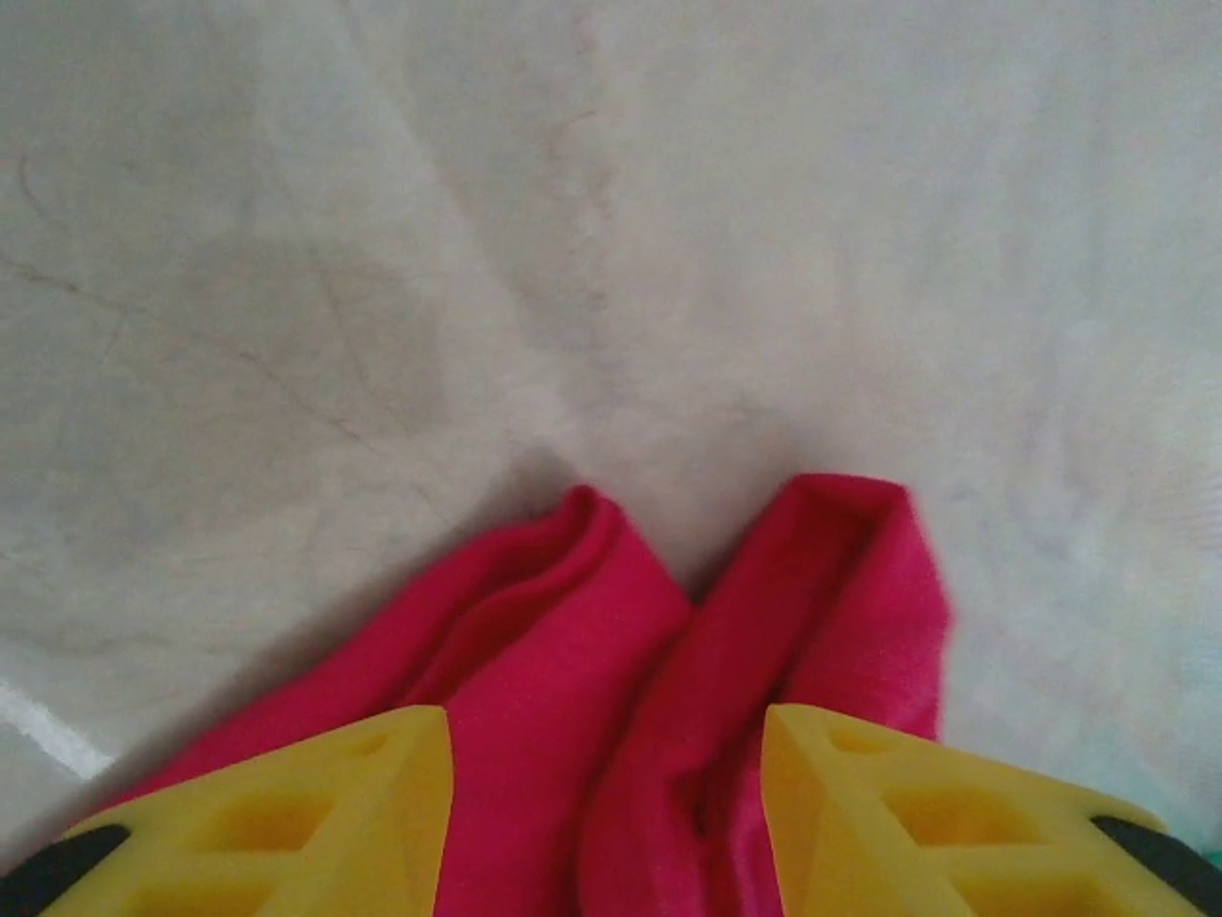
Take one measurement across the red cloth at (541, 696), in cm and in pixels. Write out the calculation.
True size ≈ 12.2 cm
Endpoints: (268, 696), (938, 696)
Size in the image = 938 - 268 = 670 px
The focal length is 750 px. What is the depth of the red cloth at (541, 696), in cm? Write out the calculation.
Distance = focal length * true size / size in the image = 750 * 12.2 / 670 = 13.7 cm
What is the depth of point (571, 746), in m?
0.14
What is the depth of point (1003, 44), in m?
0.15
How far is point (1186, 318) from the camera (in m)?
0.23
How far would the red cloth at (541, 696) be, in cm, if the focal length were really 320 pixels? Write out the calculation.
Distance = focal length * true size / size in the image = 320 * 12.2 / 670 = 5.8 cm
